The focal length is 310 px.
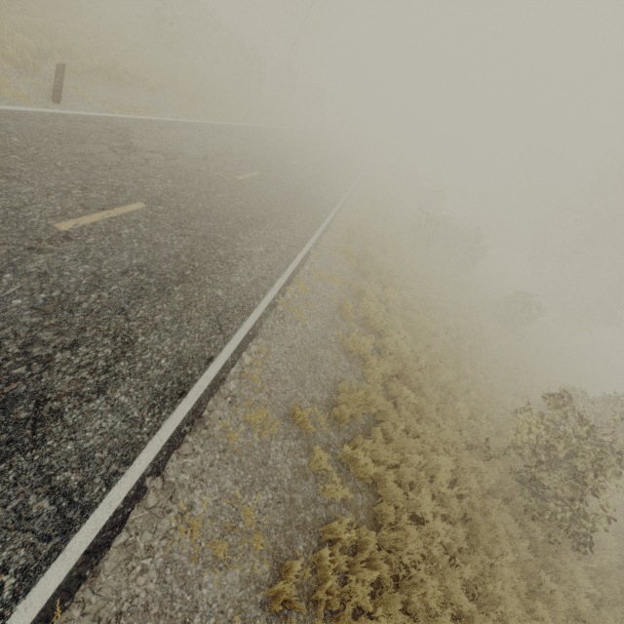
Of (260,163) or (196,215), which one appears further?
(260,163)

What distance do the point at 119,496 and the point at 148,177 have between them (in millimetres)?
7625

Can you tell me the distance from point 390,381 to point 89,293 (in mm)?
7558

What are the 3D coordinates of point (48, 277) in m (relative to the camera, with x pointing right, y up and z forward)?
(-4.01, 0.53, 4.74)

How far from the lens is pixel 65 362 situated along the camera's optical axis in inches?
162

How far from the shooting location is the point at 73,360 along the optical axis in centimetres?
419

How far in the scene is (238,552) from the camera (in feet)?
13.1

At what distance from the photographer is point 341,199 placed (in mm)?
19688

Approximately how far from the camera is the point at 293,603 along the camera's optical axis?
375 cm

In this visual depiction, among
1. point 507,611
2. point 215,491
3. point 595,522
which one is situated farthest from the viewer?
point 595,522

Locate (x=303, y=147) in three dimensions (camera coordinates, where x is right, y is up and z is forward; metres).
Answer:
(-0.62, 12.32, 23.39)

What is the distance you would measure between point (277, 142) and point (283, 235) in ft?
39.2

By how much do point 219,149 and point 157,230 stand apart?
7.61 metres

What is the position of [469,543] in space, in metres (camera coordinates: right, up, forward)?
(3.28, -4.83, 6.50)

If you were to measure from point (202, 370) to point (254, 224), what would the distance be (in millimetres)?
6070

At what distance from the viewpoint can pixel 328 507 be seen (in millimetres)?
5145

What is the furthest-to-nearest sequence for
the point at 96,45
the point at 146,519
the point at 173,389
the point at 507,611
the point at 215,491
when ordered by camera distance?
the point at 96,45 → the point at 507,611 → the point at 173,389 → the point at 215,491 → the point at 146,519

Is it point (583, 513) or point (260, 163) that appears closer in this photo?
point (583, 513)

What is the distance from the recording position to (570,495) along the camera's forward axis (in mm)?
7246

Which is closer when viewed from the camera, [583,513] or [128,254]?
[128,254]

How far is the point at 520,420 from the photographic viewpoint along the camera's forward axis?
7.91 metres

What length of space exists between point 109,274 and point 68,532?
151 inches

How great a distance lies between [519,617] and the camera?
5.81 meters
